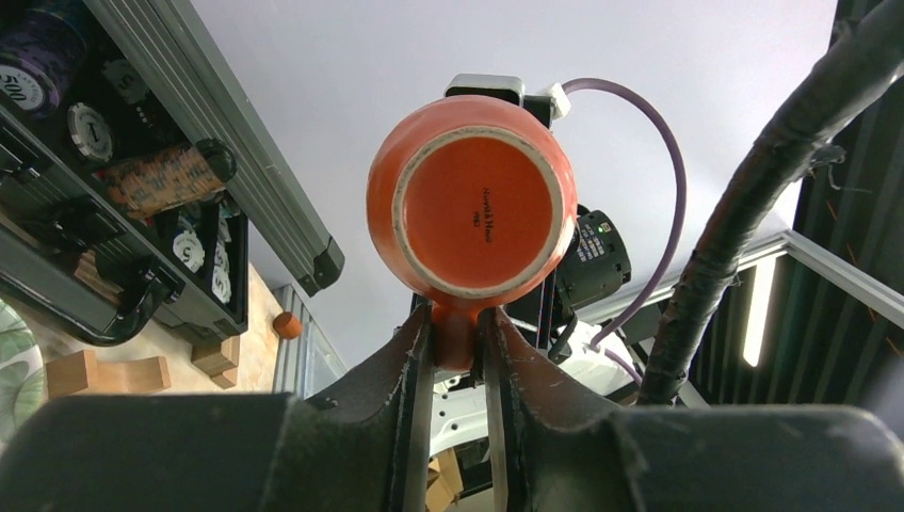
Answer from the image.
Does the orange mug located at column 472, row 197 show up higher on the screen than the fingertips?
Yes.
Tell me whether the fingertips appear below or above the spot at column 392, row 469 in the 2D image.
In the 2D image, the fingertips are above the spot at column 392, row 469.
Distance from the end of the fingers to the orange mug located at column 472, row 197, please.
Around 0.054 metres, I'd say.
